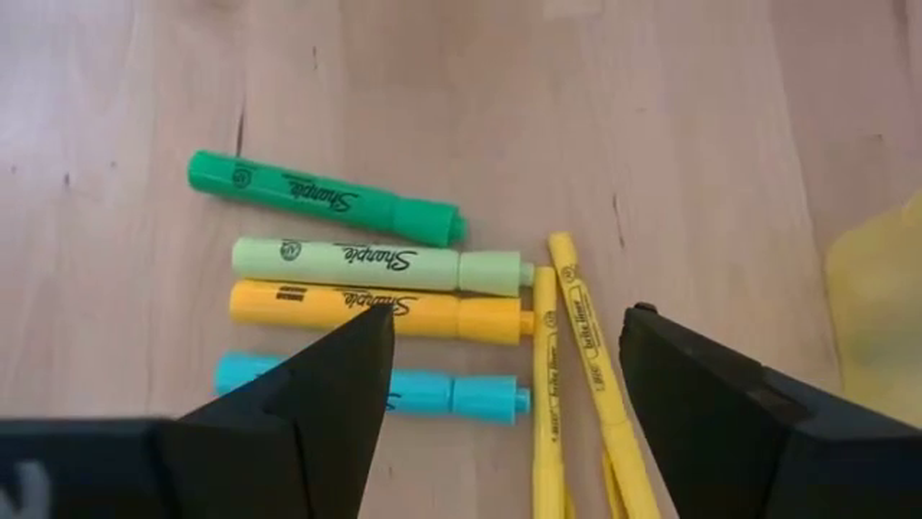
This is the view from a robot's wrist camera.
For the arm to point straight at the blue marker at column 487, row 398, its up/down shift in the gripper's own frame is 5 cm down.
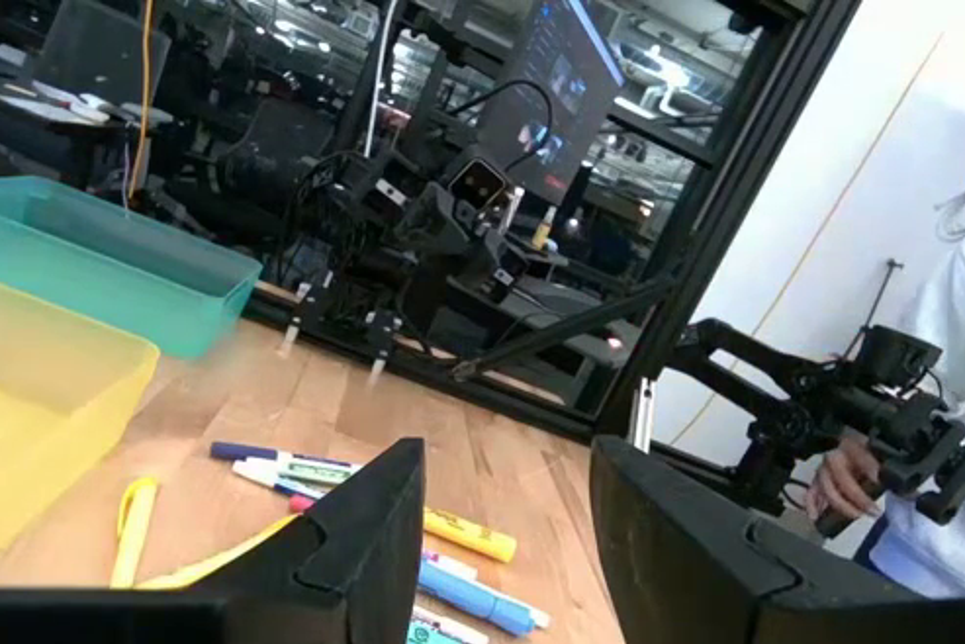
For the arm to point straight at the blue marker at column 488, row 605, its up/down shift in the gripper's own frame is 23 cm down.
